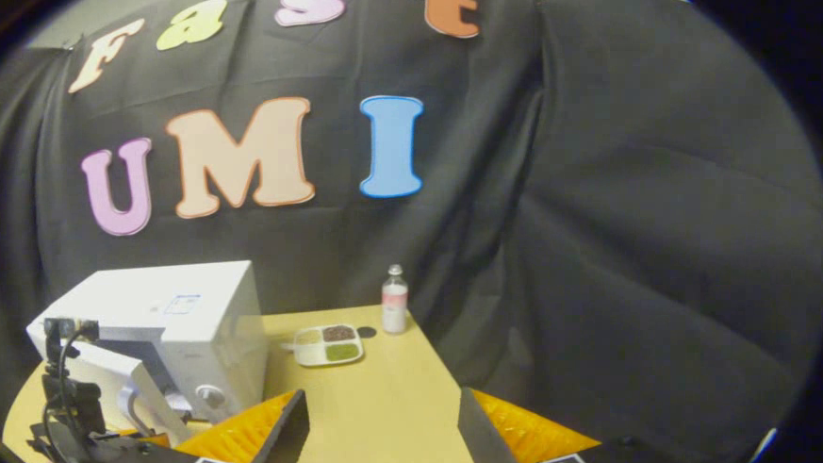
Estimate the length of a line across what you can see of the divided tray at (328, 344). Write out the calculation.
Real span ≈ 17.9 cm
Edge pixels: (289, 349), (362, 342)
Apparent span = √((362 - 289)² + (349 - 342)²) = 73 px
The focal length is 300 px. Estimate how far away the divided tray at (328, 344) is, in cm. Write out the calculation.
Depth = focal length · real span / apparent span = 300 · 17.9 / 73 = 73.6 cm
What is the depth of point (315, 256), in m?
0.80
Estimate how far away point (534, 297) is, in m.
0.82
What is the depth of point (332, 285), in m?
0.85
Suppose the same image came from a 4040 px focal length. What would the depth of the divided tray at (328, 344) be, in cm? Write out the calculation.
Depth = focal length · real span / apparent span = 4040 · 17.9 / 73 = 990.6 cm
